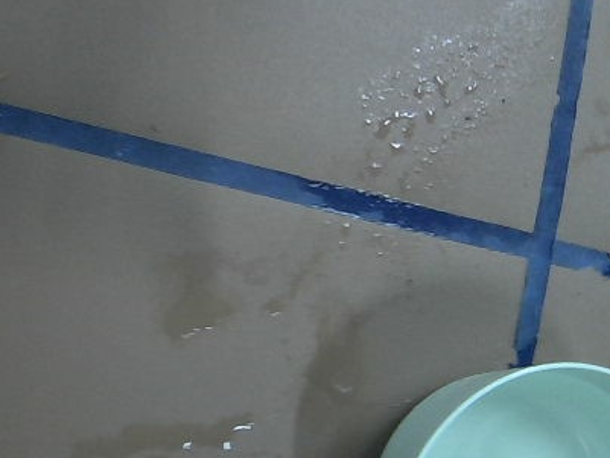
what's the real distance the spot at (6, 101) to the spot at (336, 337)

6 in

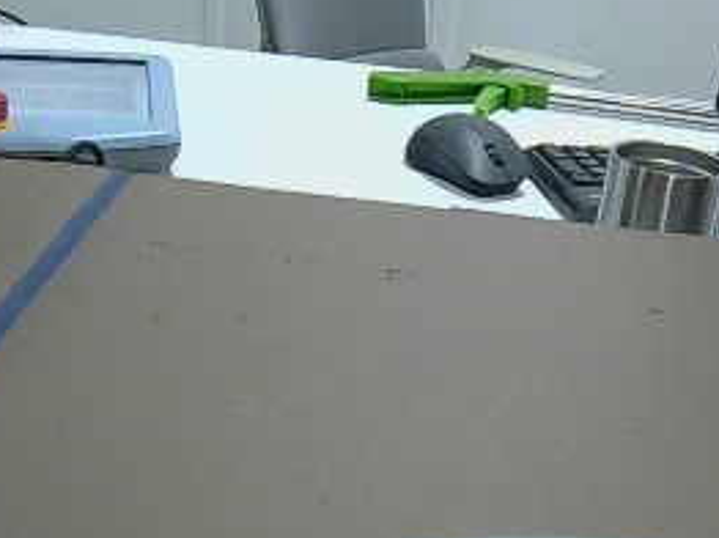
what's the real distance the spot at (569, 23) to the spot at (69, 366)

86 in

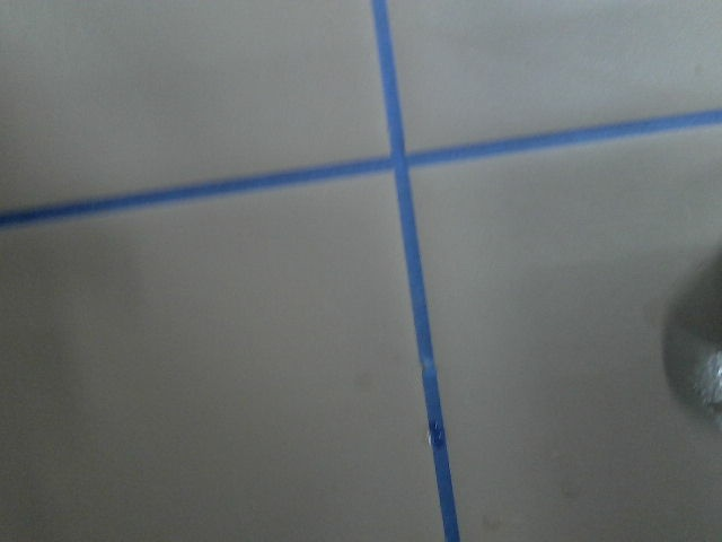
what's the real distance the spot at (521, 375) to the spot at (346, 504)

6 in

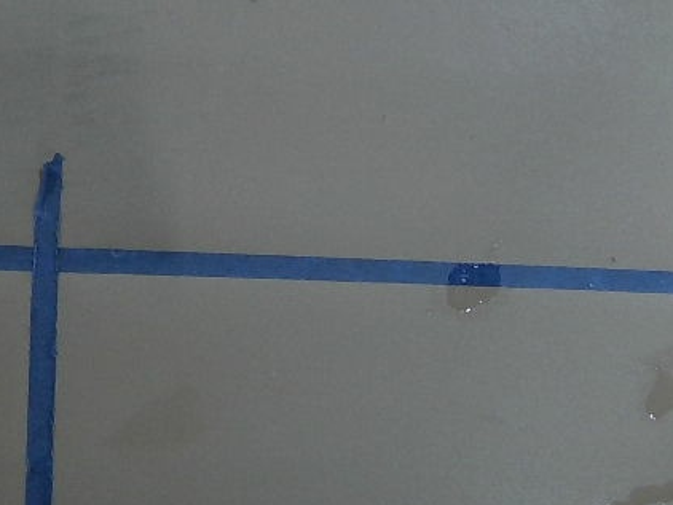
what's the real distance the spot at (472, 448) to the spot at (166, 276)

6 in

